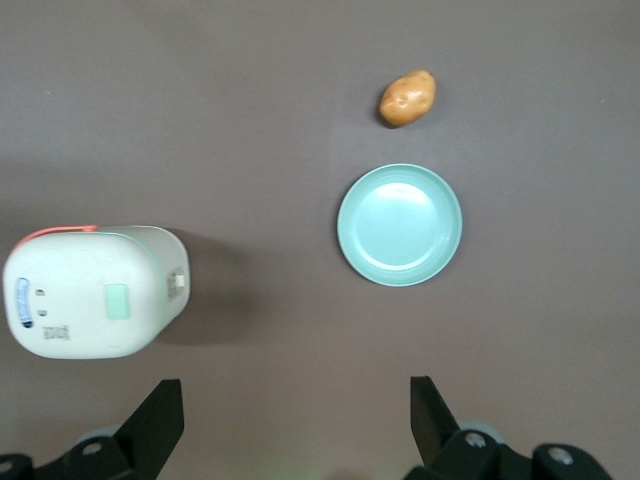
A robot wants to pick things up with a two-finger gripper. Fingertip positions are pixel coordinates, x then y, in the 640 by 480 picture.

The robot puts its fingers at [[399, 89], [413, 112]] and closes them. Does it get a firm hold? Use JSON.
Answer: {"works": false, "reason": "too_narrow"}

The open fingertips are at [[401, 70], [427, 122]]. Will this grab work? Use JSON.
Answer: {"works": true}

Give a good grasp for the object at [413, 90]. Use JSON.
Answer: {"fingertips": [[394, 75], [418, 125]]}

